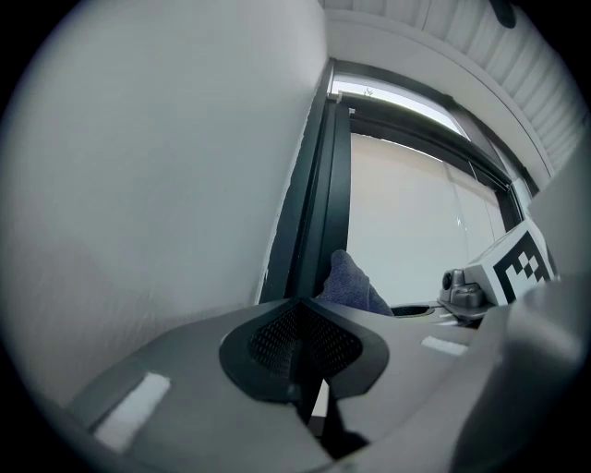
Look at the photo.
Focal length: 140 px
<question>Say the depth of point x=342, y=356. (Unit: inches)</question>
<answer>Approximately 2.4 in.</answer>
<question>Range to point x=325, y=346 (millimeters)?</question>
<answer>Approximately 76 mm.</answer>
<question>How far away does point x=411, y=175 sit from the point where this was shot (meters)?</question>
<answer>Approximately 0.294 m.</answer>
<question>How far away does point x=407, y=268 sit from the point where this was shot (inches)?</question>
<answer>Approximately 9.0 in.</answer>
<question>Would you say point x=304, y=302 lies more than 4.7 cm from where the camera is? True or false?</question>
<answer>True.</answer>
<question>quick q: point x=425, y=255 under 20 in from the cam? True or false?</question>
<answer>True.</answer>
